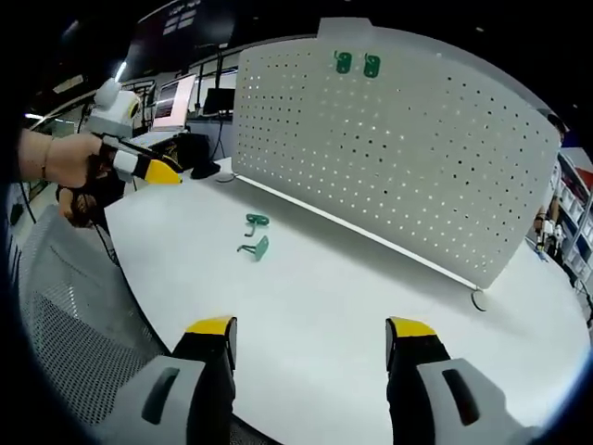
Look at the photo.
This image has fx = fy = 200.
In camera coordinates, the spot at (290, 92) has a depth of 32.9 centimetres.
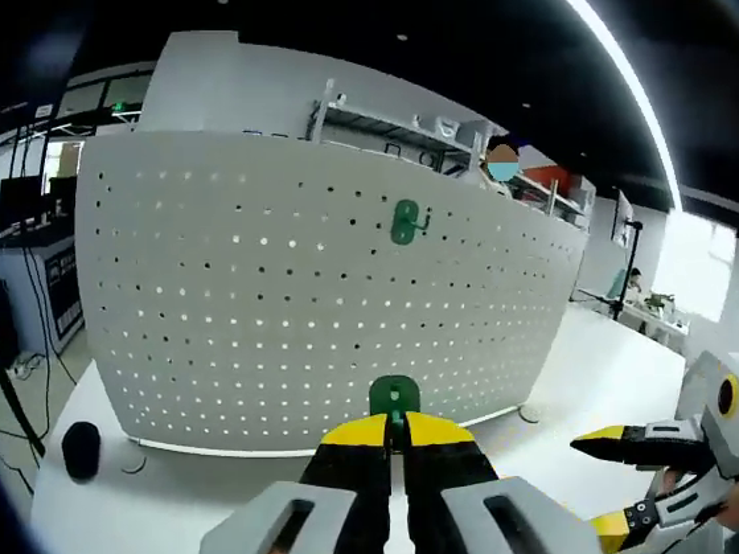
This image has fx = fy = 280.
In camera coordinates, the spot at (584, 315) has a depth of 127.9 centimetres.
